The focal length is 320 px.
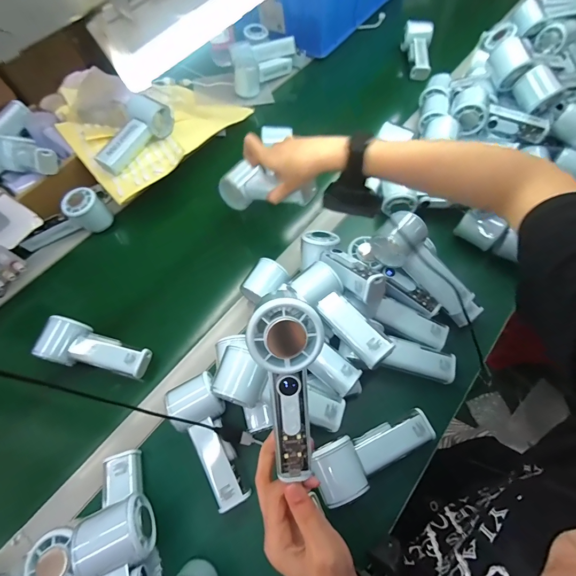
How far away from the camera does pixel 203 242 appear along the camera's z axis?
695mm

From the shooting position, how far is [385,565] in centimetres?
29.4

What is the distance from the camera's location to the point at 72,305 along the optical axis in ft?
2.02

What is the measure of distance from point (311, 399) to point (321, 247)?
0.688 feet

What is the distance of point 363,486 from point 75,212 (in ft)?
1.92

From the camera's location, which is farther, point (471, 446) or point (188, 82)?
point (188, 82)

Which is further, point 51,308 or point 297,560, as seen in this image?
point 51,308

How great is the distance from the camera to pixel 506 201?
307 mm

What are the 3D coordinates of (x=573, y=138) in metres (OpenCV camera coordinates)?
(0.496, -0.260, 0.550)

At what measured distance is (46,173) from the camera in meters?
0.53

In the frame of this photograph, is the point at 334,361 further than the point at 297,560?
Yes

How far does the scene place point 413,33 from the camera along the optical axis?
0.76 meters

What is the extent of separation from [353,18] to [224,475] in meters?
1.02

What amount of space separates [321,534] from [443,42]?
1.68 m

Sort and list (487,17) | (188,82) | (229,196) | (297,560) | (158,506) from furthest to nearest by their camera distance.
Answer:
(487,17) > (188,82) > (229,196) > (158,506) > (297,560)

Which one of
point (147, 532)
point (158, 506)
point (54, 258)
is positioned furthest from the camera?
point (54, 258)

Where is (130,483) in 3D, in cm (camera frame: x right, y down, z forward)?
(-18.5, 22.9, 37.1)

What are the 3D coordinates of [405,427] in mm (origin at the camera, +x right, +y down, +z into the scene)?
(144, 170, 387)

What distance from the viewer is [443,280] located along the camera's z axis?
1.306 feet

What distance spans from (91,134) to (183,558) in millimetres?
674

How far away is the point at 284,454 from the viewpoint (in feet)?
0.86

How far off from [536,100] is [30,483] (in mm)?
1394

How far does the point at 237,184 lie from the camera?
0.48 metres
